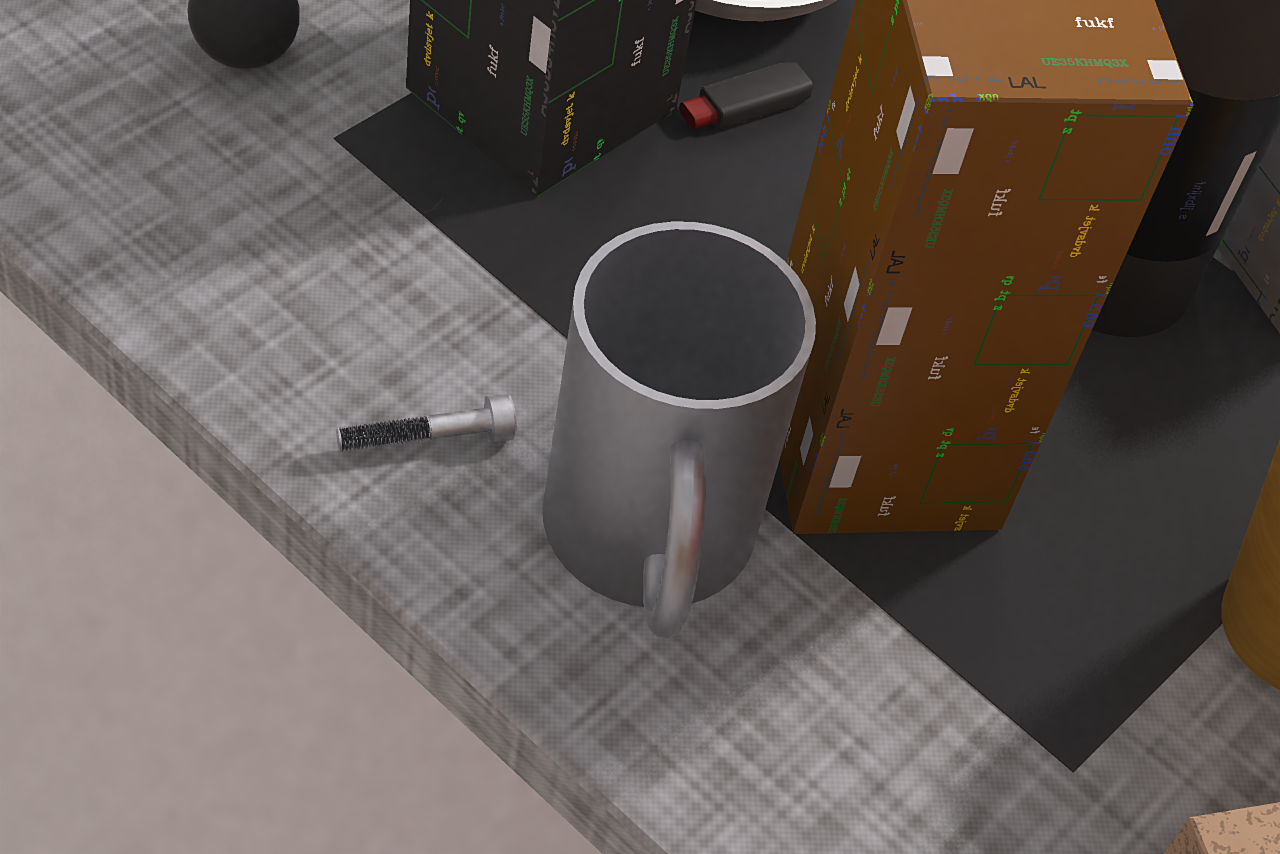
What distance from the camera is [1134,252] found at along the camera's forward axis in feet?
2.34

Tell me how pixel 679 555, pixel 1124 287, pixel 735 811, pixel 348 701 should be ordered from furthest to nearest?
pixel 348 701, pixel 1124 287, pixel 735 811, pixel 679 555

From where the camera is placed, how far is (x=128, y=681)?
1640mm

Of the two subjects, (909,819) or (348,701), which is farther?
(348,701)

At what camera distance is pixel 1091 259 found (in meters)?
0.58

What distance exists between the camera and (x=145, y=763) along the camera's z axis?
1.60 metres

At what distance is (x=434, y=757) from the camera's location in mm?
1632

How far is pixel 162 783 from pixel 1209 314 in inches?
41.35

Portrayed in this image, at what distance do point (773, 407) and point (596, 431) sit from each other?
0.168ft

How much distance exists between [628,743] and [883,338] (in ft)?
0.46

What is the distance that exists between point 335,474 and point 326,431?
0.02 metres

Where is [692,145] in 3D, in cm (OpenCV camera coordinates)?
(1.9, -10.3, 77.9)

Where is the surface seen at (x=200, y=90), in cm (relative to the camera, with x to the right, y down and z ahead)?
(-15.9, -12.2, 76.6)

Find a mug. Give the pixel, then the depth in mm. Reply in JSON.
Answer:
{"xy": [657, 445], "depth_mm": 590}

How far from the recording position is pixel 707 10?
79.7cm

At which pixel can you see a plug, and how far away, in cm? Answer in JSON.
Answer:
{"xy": [748, 96], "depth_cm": 78.4}

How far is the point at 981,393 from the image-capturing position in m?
0.63

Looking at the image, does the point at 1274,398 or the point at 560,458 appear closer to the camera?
the point at 560,458

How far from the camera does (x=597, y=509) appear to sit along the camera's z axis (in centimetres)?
62.5
